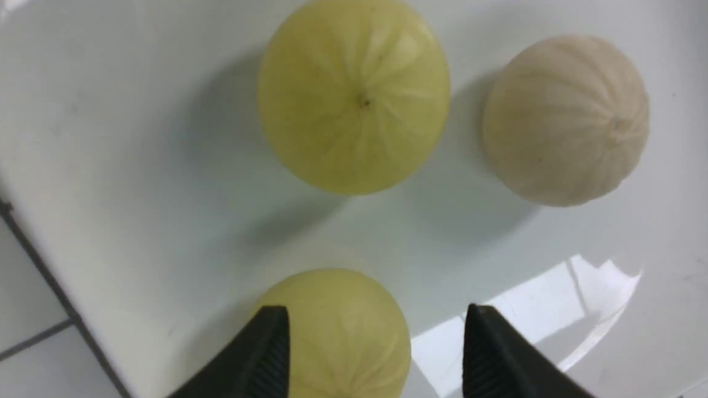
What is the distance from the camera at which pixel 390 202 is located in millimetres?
186

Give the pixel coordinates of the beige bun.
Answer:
[564,118]

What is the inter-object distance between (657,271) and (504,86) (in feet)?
0.351

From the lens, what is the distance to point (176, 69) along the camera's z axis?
16.3cm

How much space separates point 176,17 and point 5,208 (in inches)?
3.05

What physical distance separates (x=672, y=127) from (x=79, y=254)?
20.8cm

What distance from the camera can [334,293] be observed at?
0.160 meters

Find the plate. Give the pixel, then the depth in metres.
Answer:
(115, 127), 0.161 metres

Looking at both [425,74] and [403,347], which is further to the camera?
[403,347]

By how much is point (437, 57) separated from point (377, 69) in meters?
0.022

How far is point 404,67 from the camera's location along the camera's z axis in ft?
0.464

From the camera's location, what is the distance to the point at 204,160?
0.556 feet

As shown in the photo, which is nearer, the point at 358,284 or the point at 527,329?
the point at 358,284

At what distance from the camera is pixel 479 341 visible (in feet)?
0.369

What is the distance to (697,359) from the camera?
0.732 ft

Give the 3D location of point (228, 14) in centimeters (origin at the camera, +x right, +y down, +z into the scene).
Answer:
(-3.7, -5.4, 16.3)

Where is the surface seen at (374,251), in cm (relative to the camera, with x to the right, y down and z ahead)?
(0.7, 1.8, 18.7)

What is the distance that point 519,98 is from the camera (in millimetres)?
160

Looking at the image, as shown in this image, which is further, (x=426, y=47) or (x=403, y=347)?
(x=403, y=347)
